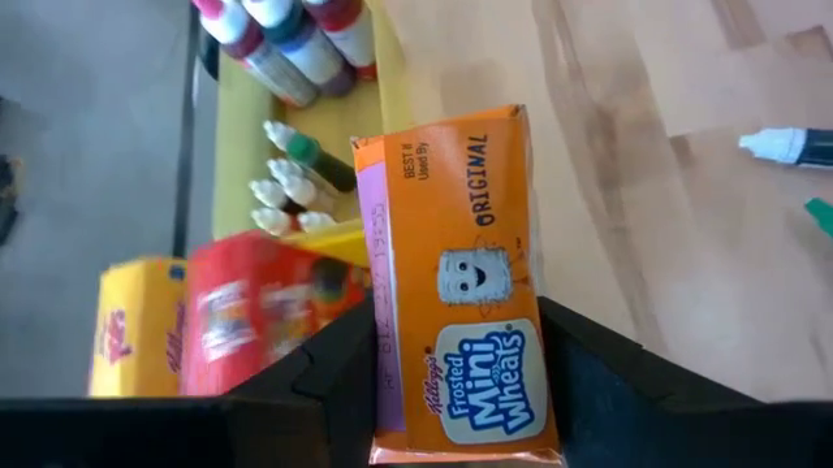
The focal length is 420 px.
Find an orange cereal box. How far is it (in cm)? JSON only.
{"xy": [464, 408], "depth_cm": 7.9}
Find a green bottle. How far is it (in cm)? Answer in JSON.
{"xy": [300, 144], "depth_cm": 26.0}
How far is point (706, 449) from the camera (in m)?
0.048
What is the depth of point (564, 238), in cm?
25.2
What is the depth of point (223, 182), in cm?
28.0
